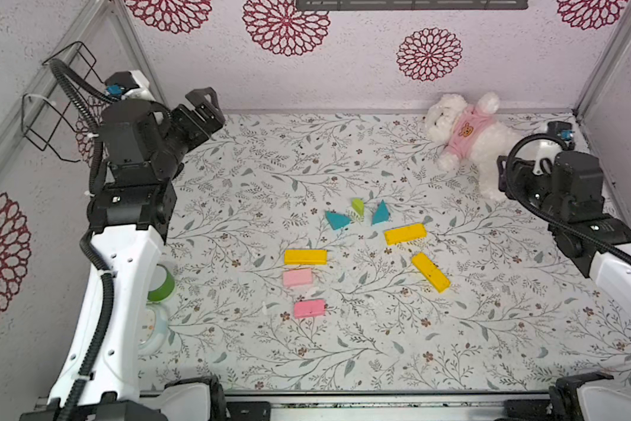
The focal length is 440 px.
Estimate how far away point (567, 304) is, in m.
0.893
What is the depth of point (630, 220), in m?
1.069
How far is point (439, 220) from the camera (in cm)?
101.9
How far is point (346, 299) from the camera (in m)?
0.900
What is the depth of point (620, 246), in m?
0.564
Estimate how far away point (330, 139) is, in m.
1.183
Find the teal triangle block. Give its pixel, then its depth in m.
(338, 221), 1.022 m
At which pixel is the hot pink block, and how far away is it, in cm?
(317, 309), 88.0 cm
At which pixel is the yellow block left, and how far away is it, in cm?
(294, 257), 95.5 cm
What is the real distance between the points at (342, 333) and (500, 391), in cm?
30.3
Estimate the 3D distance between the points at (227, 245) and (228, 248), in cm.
0.8
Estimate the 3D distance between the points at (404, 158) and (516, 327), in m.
0.466
